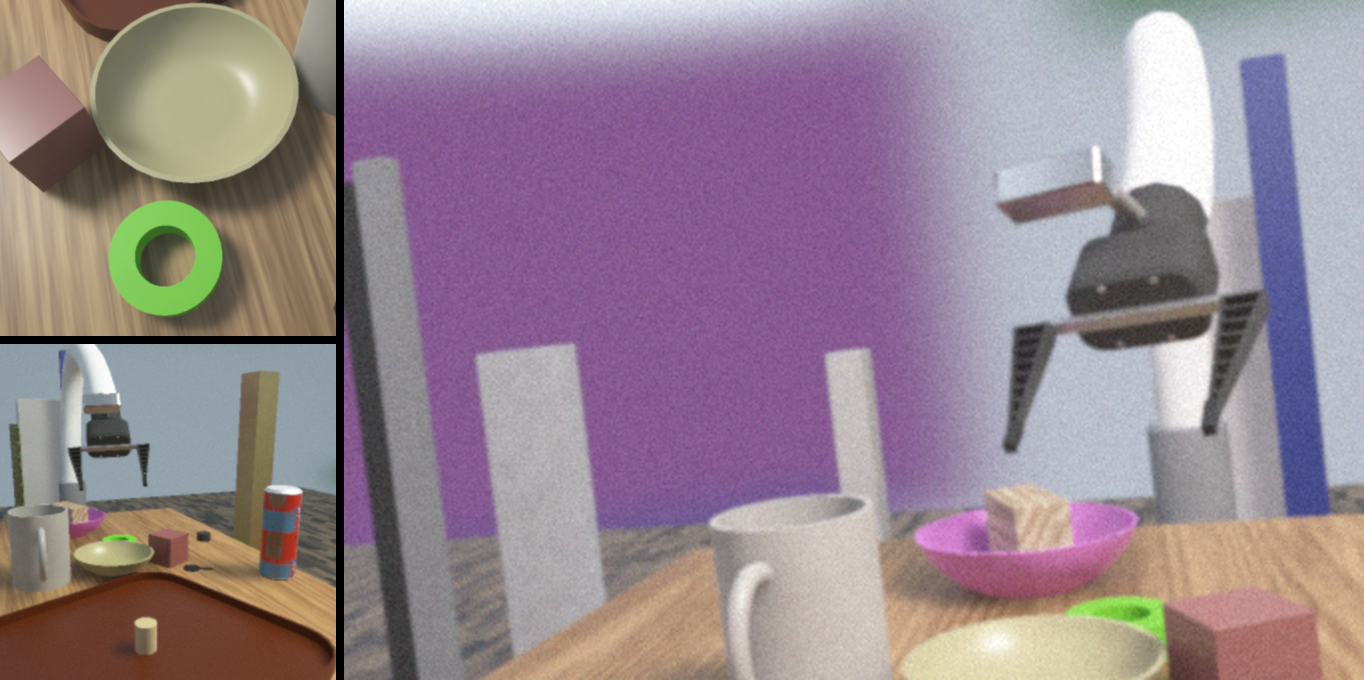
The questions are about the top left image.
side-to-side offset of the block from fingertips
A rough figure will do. Laterally, the block lies away from the gripper tips by 3in to the left.
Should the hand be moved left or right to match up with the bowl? To grasp the bowl, the jaws have to slide right.
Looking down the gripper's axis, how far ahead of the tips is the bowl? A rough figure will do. The bowl lies ahead of the gripper tips, along the gripper axis, by 7in.
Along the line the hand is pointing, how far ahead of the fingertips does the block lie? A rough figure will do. The fingertips would come level with the block after a forward move of 4in.
